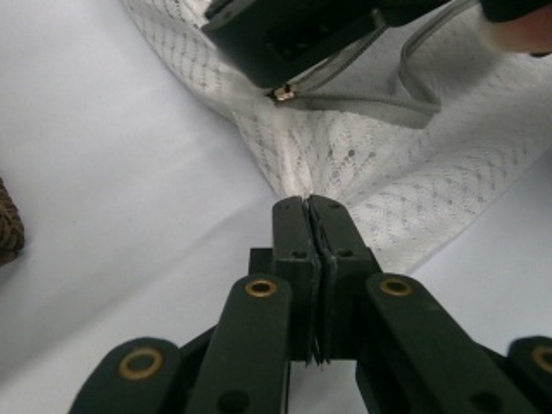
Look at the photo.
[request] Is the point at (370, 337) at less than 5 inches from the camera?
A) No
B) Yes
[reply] B
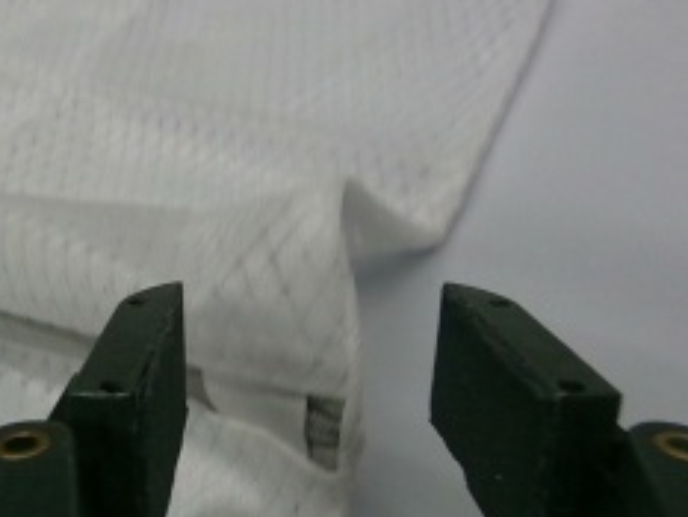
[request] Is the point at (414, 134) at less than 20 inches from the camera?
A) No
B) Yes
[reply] B
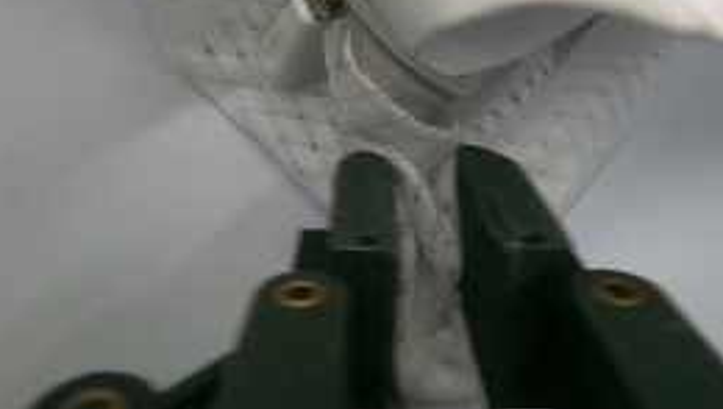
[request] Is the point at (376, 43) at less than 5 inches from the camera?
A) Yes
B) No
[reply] A
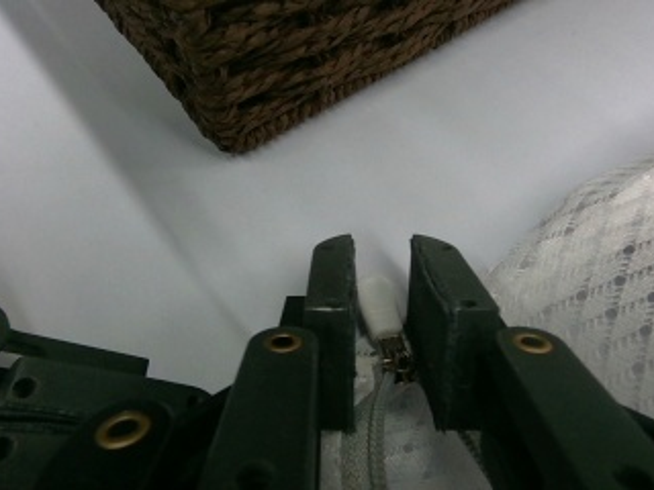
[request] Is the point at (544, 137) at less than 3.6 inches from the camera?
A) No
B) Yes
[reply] A
